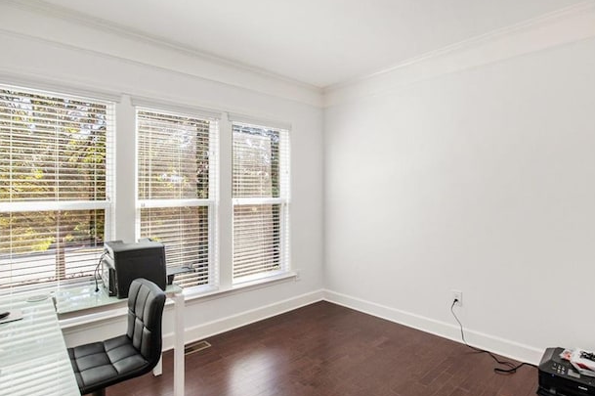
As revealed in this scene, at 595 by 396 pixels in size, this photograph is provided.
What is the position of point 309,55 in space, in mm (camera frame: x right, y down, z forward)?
(110, -1356, 3178)

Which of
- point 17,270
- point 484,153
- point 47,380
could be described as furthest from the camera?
point 484,153

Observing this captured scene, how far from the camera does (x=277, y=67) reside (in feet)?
11.5

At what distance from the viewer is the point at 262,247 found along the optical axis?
3.77 m

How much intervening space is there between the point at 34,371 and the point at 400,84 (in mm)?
3542

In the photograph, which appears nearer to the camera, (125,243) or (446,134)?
(125,243)

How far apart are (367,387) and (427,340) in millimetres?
1012

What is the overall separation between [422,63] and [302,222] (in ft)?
7.08

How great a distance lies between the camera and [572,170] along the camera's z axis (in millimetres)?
2496

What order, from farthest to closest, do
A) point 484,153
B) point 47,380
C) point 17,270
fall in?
point 484,153 > point 17,270 > point 47,380

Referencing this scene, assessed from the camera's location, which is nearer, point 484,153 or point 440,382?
point 440,382

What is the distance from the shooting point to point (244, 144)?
3565mm

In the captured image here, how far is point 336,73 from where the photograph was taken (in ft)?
12.1

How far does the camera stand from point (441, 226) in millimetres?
3223

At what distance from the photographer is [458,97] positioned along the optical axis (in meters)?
3.07

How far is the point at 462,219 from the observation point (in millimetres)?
3077

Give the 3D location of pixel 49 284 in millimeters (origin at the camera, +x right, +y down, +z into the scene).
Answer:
(-1785, 618, 2414)

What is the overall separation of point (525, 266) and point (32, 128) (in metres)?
3.84

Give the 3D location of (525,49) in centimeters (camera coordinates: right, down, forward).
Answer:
(182, -119, 268)

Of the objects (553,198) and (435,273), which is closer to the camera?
(553,198)

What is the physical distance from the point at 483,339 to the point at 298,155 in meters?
2.61

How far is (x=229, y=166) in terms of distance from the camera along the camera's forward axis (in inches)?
132

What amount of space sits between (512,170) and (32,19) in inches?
148
